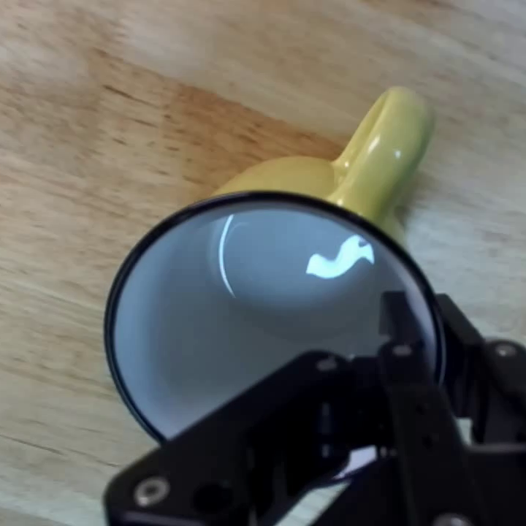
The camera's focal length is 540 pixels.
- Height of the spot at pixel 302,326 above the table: 1.9 cm
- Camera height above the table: 21.4 cm
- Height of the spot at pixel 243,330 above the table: 2.8 cm
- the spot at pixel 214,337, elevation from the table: 4.3 cm
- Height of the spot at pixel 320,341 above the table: 2.2 cm
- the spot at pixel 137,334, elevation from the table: 7.4 cm
